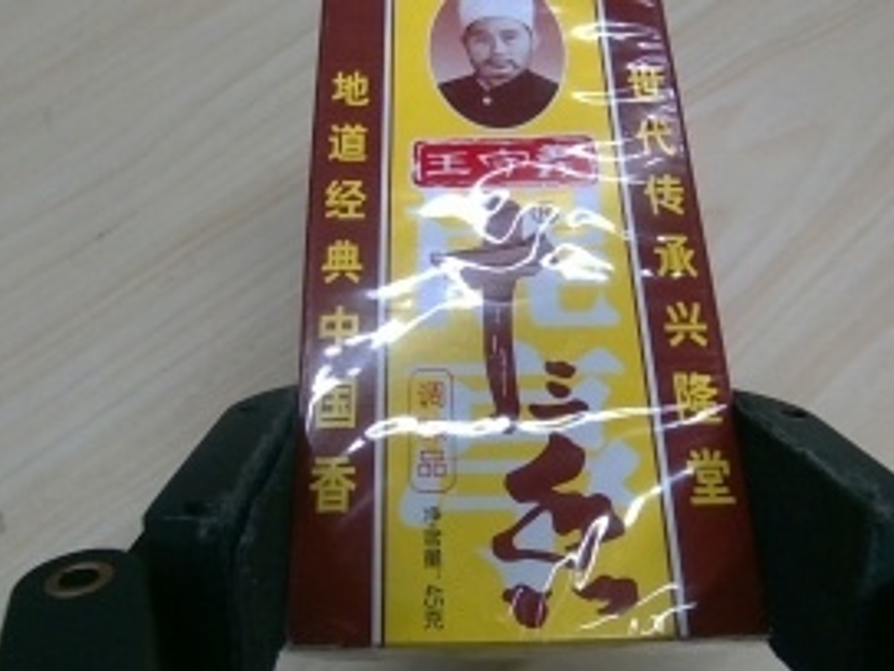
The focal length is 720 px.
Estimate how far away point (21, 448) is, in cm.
17.1
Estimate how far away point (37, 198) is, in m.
0.203
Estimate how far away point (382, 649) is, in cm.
7.6
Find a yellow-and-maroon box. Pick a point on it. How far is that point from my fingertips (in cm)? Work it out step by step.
Where the fingertips would meet: at (511, 442), depth: about 11.4 cm
Yellow-and-maroon box: at (517, 330), depth: about 8.6 cm
Forward = object depth - fingertip depth = 8.6 - 11.4 = -2.8 cm
Right of the fingertips: about -0.2 cm
Down from the fingertips: about -1.5 cm
Straight-line distance = sqrt(forward^2 + right^2 + down^2) = sqrt((-2.8)^2 + (-0.2)^2 + (-1.5)^2) = 3.2 cm
